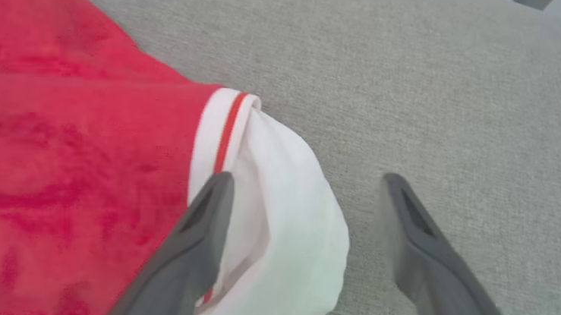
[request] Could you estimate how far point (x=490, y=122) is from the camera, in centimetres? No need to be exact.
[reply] Approximately 24 cm.
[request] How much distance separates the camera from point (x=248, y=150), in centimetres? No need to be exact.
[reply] 16 cm from the camera.
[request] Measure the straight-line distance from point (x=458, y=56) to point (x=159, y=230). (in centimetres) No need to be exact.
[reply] Roughly 23 cm.
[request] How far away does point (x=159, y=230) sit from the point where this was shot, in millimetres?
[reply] I'd estimate 161 mm.
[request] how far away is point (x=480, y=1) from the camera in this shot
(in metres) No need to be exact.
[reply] Roughly 0.31 m from the viewpoint.
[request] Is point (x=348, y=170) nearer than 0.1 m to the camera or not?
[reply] nope
